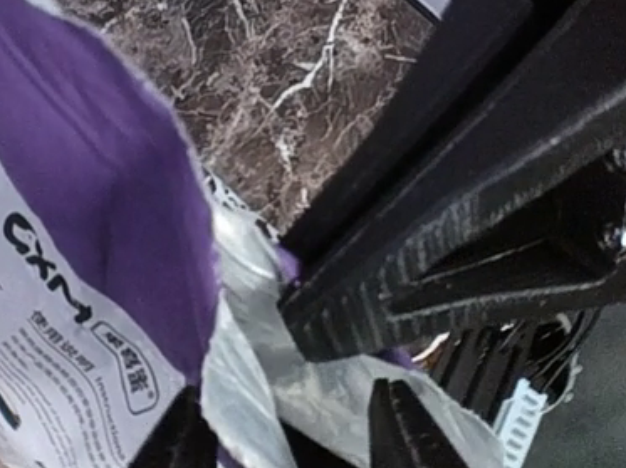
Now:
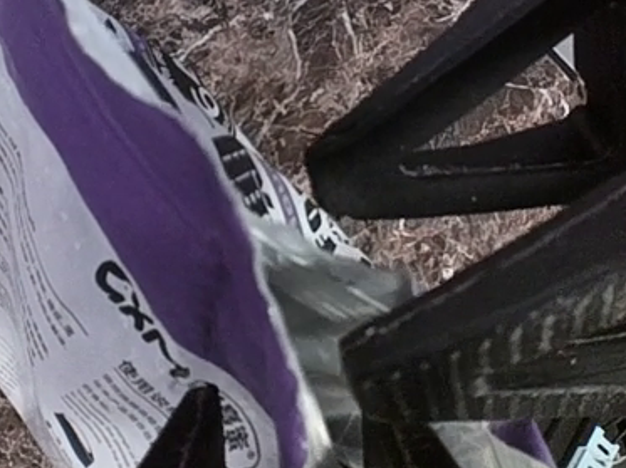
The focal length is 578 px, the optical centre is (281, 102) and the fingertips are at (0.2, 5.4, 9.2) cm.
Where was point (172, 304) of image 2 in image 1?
[76, 241]
